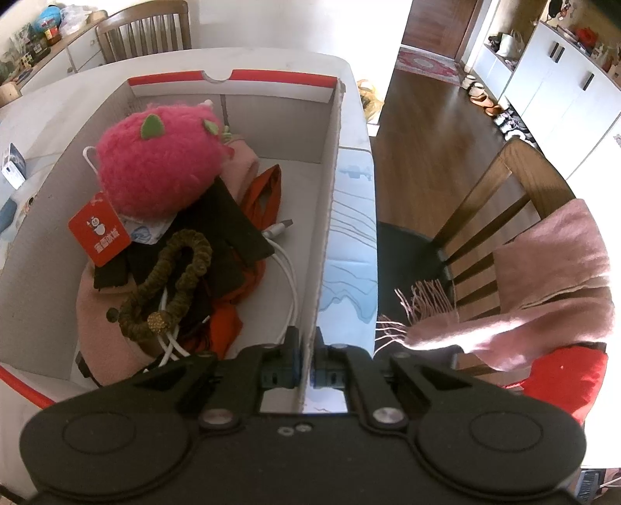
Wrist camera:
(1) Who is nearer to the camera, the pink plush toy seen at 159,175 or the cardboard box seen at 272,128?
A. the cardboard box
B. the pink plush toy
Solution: B.
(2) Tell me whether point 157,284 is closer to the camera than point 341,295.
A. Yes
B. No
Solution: A.
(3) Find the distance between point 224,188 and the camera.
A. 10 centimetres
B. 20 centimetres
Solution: B.
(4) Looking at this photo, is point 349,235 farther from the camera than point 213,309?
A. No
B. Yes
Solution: B.
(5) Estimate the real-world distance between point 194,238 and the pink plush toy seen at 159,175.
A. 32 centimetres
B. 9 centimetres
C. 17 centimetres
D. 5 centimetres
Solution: D.
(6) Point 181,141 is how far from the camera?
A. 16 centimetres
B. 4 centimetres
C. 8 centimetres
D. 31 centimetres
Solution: A.
